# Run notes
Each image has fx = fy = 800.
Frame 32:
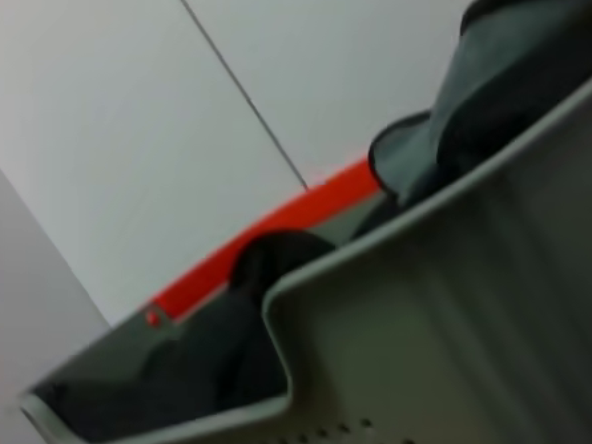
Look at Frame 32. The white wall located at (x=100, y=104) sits 0.68 m from the camera.
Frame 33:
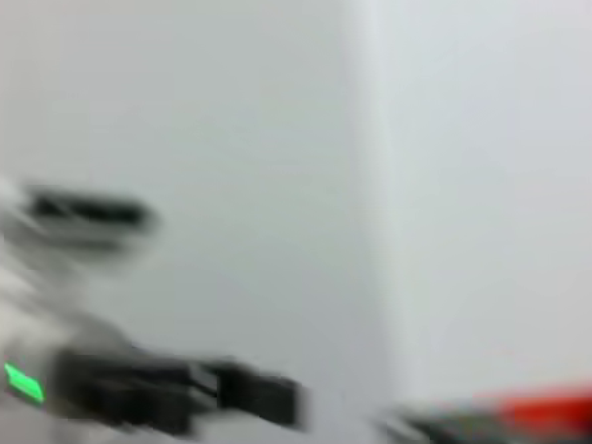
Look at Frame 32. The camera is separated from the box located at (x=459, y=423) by 0.23 m.
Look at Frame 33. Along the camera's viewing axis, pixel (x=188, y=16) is 0.88 m out.
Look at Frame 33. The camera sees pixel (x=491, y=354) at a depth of 0.76 m.
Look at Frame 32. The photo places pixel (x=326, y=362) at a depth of 0.25 m.
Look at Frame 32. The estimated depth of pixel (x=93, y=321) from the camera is 0.86 m.
